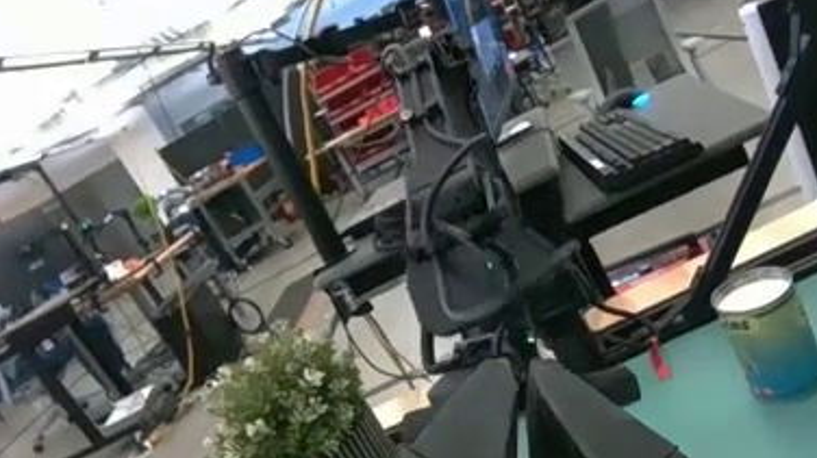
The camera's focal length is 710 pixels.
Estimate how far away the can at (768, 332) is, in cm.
59.9
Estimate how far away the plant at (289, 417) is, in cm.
69.3
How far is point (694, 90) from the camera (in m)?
1.441
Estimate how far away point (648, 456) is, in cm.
7.2
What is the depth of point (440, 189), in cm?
54.9
